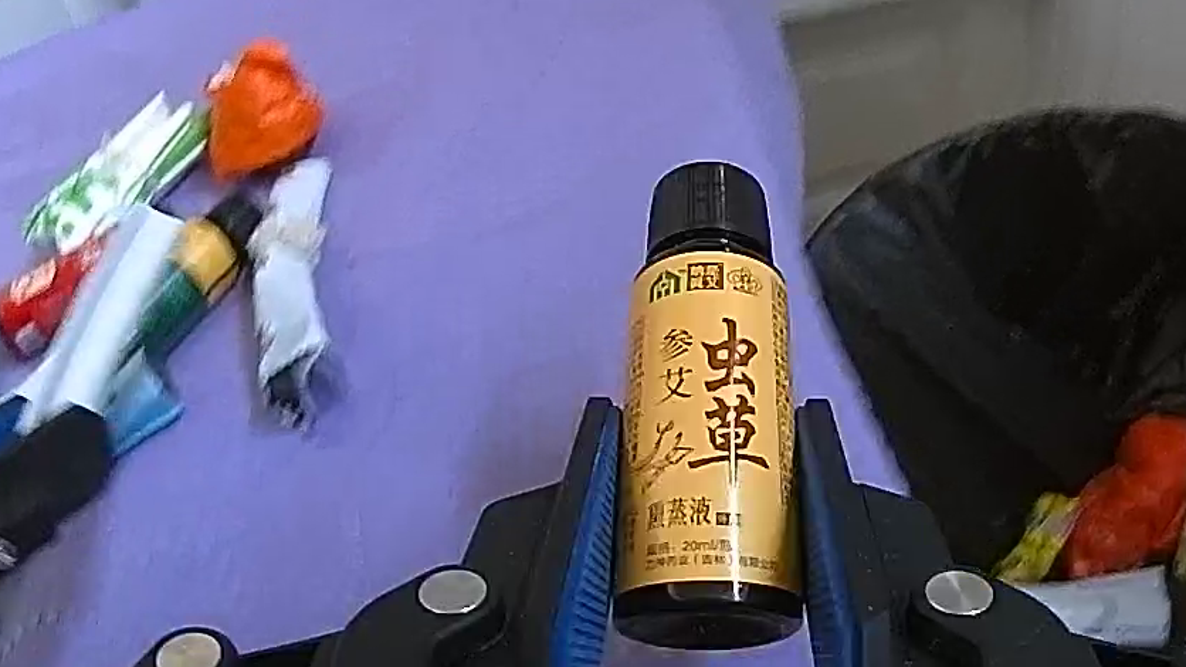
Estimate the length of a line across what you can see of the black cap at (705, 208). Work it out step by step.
Real span: about 1.8 cm
Edges: (650, 206), (766, 212)
Span in pixels = sqrt((766 - 650)^2 + (212 - 206)^2) = 116 px
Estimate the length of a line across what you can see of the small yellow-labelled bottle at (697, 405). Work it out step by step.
Real span: about 2.1 cm
Edges: (627, 405), (790, 405)
Span in pixels = 790 - 627 = 163 px
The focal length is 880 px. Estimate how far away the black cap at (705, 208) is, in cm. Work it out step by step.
Depth = focal length * real span / span in pixels = 880 * 1.8 / 116 = 13.7 cm
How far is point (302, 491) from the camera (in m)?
0.17
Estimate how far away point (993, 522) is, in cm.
34.7
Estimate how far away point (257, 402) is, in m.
0.19
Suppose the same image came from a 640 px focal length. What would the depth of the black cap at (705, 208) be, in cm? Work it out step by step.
Depth = focal length * real span / span in pixels = 640 * 1.8 / 116 = 9.9 cm
